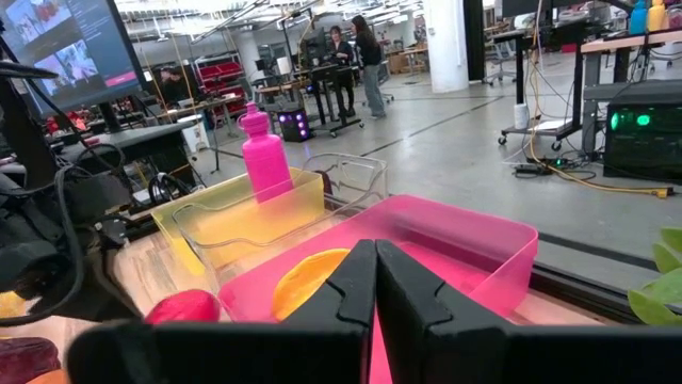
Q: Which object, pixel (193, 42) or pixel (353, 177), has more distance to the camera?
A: Pixel (193, 42) lies farther out.
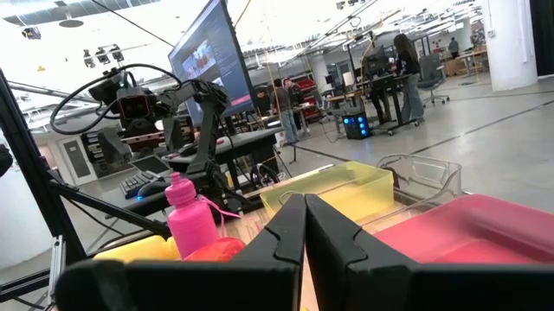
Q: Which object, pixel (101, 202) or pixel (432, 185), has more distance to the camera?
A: Pixel (101, 202) lies farther out.
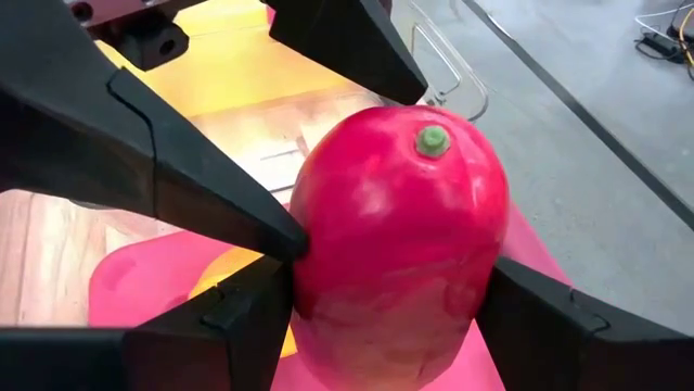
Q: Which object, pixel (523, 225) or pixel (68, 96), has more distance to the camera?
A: Pixel (523, 225) lies farther out.
